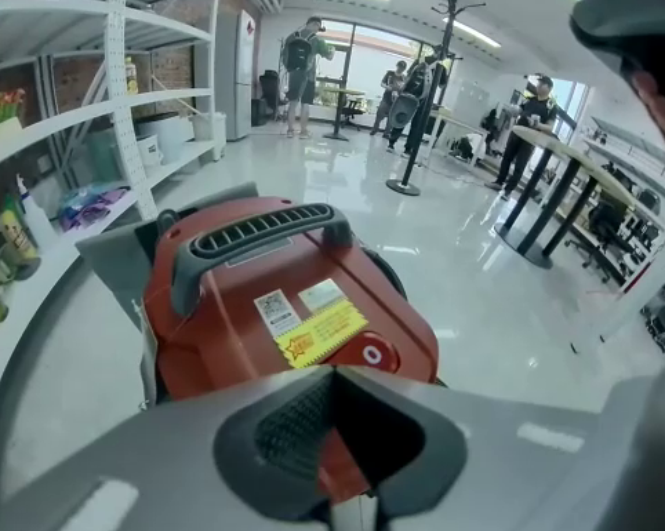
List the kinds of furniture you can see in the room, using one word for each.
shelves, tables, chairs
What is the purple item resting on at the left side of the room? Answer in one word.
shelf
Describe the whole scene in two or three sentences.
A gripper is in front of a red machine with a dark handle in a bright room with a glossy, pale floor. White shelves holding bottles and other supplies stand on the left, and tall round tables are on the right. Several people are standing in the background near large windows.
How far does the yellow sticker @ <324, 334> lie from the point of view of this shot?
0.13 metres.
